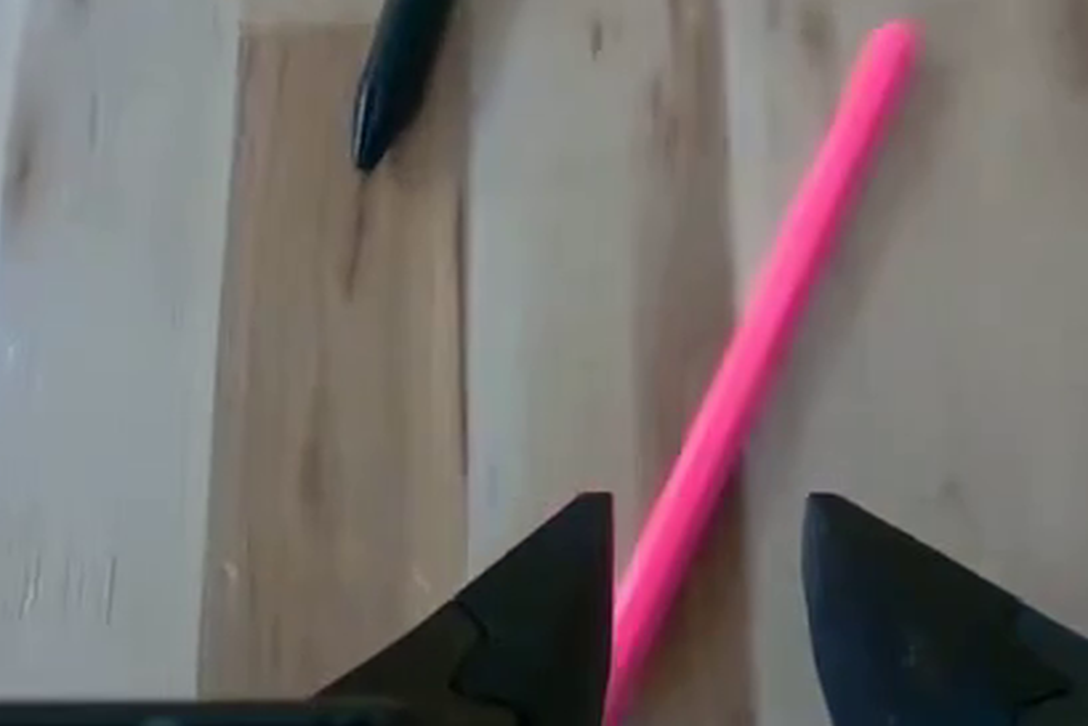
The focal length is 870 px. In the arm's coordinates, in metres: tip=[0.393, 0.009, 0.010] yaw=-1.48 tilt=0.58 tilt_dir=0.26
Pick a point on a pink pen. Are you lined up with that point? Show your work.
Pink pen: at (671, 535)
Spot straight below the gripper: (727, 545)
Error right in the picture ≈ -0.008 m
Error up in the picture ≈ 0.002 m
Picture right, in the arm's axes = (cos(yaw), sin(yaw)) = (cos(-1.48), sin(-1.48)) = (0.091, -0.996)
Picture up, in the arm's axes = (-sin(yaw), cos(yaw)) = (0.996, 0.091)
Move = error right · picture right + error up · picture up = -0.008 · (0.091, -0.996) + 0.002 · (0.996, 0.091) = (0.001, 0.008) m
Target = tip + move = (0.393, 0.009) + (0.001, 0.008) = (0.394, 0.017) m
Length of the move = √(0.001² + 0.008²) = 0.008 m
Lined up (within 0.02 m)? 0.008 < 0.02, so yes
